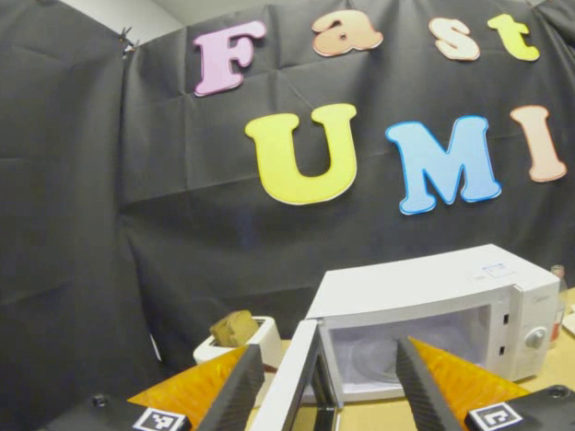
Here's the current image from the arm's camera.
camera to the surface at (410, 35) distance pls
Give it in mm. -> It's 827mm away.
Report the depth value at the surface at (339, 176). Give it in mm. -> Roughly 856mm.
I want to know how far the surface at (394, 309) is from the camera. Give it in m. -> I'd say 0.412m.
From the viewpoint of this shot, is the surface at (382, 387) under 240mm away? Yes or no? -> No.
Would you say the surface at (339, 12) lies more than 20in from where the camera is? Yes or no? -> Yes.
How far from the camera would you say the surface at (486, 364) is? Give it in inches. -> About 15.3in from the camera.
